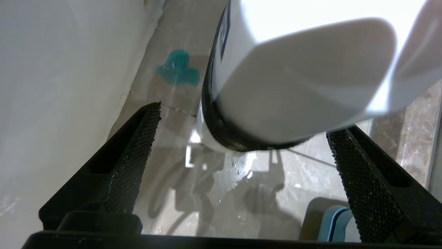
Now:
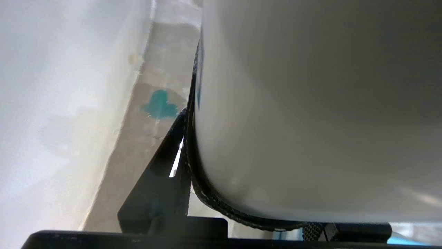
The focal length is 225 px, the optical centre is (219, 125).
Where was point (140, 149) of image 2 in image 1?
hidden
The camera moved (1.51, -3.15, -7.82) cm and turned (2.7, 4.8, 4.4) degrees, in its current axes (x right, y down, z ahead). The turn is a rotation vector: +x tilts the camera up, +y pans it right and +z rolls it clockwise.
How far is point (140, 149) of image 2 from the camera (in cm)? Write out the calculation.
Same point in image 1: hidden, so can't triangulate
Depth by eye ≈ 30.6 cm
